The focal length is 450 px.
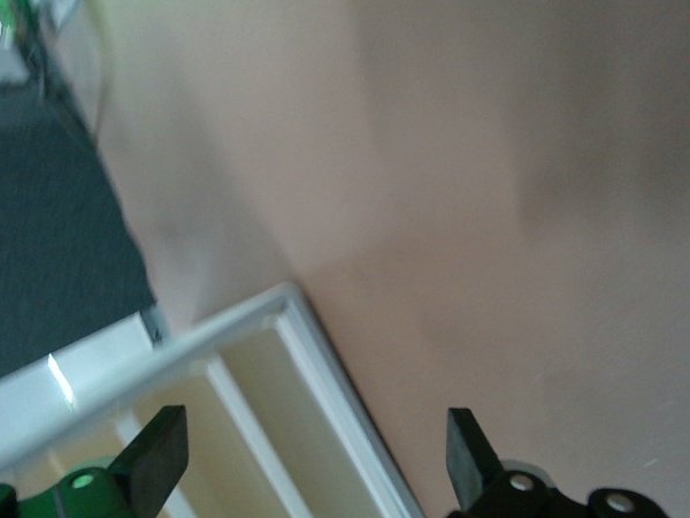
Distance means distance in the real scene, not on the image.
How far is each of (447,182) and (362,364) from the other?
182 millimetres

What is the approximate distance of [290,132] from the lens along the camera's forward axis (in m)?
0.295

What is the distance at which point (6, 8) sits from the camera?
52.2cm

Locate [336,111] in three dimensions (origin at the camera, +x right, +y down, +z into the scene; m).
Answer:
(-0.005, -0.085, 0.256)

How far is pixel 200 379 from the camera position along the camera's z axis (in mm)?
314

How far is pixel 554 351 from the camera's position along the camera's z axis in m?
0.216

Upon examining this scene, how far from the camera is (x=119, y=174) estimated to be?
0.600 meters

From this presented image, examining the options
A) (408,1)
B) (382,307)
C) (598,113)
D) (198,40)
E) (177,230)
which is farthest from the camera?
(177,230)

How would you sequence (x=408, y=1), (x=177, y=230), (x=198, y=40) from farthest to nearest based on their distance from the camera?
(x=177, y=230) > (x=198, y=40) > (x=408, y=1)

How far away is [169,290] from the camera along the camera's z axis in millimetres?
654

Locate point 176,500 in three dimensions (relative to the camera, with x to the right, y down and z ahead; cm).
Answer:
(-11.1, 15.8, 28.8)

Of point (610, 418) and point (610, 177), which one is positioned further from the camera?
point (610, 418)

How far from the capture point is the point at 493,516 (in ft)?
0.293

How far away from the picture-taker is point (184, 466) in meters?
0.150

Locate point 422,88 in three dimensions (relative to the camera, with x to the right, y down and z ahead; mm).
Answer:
(36, -80, 209)

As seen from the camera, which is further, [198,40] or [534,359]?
[198,40]

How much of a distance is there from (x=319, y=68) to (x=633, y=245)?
181mm

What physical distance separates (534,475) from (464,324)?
0.493 ft

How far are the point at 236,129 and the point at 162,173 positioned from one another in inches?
7.29

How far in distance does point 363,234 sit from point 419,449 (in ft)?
0.598

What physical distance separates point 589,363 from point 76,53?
610mm

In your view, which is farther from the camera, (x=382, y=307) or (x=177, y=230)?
(x=177, y=230)

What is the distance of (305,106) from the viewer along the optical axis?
0.896 ft
